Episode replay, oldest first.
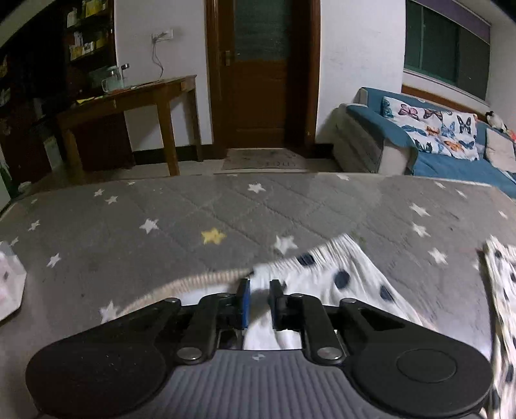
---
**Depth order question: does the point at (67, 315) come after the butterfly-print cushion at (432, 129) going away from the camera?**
no

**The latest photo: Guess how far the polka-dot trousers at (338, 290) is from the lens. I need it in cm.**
~18.5 cm

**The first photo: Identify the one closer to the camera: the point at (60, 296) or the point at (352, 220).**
the point at (60, 296)

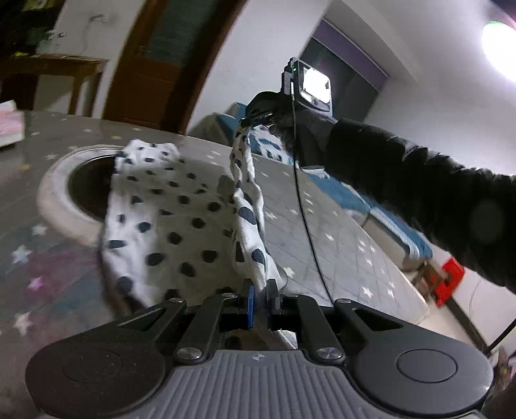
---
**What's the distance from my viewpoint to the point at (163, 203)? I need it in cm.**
~33.3 cm

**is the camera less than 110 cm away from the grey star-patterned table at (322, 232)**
yes

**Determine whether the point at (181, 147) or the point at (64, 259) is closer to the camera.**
the point at (64, 259)

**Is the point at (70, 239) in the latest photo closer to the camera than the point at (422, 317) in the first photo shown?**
no

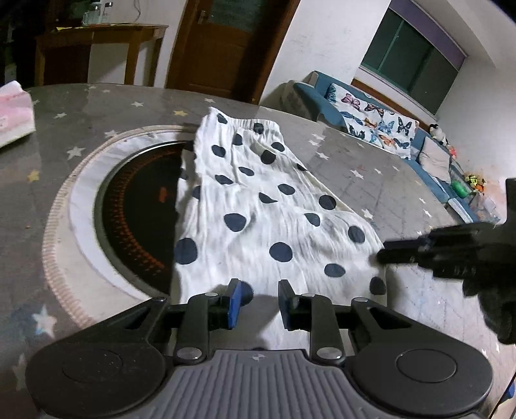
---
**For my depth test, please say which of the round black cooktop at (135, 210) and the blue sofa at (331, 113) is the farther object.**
the blue sofa

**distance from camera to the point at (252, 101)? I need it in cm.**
~201.0 cm

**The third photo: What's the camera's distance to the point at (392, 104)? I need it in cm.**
~237.1 cm

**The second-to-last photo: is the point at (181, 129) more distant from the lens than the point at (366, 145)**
yes

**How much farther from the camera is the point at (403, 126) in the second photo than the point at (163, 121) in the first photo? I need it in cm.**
179.7 cm

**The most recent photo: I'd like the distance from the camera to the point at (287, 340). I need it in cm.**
~15.1 cm

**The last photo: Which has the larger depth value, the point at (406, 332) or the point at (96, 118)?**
the point at (96, 118)

